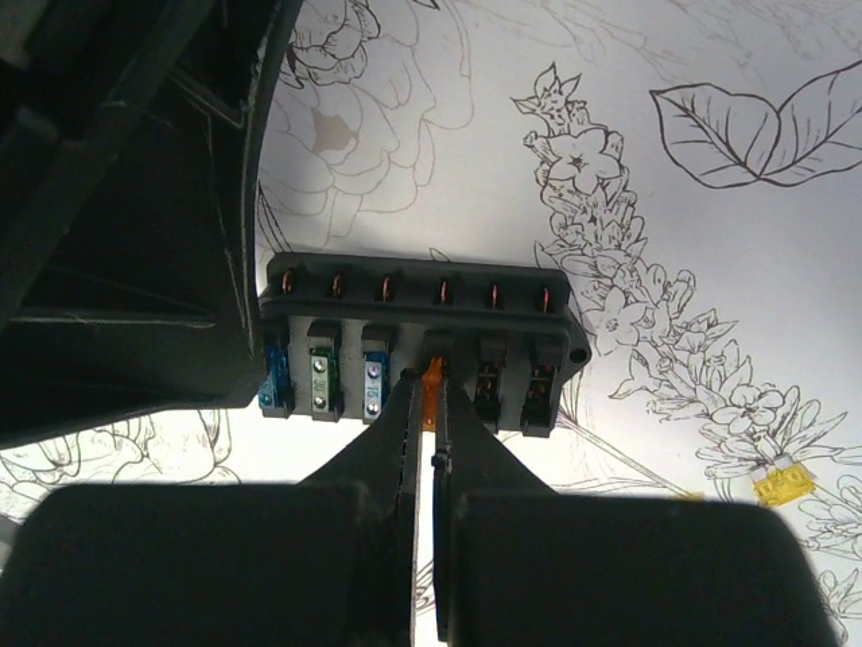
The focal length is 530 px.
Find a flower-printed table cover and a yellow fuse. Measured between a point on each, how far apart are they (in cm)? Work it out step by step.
Flower-printed table cover: pixel (660, 148), depth ≈ 14.9 cm
Yellow fuse: pixel (788, 484), depth ≈ 19.5 cm
Difference in the image plane ≈ 12.8 cm
Depth difference = 19.5 − 14.9 = 4.6 cm
Distance = √(difference in the image plane² + depth difference²) = √(12.8² + 4.6²) = 13.6 cm
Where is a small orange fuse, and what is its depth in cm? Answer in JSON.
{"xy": [433, 378], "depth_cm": 14.0}
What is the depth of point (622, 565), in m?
0.031
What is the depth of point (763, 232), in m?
0.158
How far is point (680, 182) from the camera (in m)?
0.153
